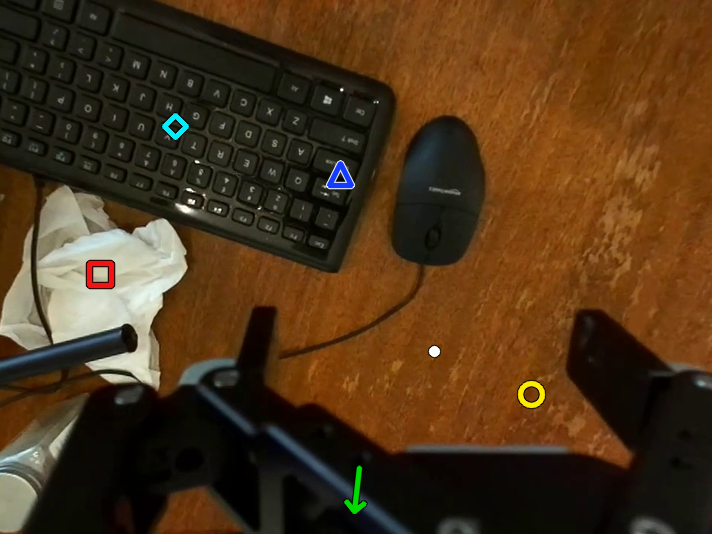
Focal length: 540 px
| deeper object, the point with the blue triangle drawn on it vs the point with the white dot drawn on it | The point with the white dot drawn on it. |
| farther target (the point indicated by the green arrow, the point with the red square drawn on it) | The point with the red square drawn on it. |
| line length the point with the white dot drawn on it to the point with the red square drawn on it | 0.264 m. |
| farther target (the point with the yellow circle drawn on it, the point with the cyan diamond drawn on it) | The point with the yellow circle drawn on it. |
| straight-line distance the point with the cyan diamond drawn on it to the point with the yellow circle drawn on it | 0.343 m. |
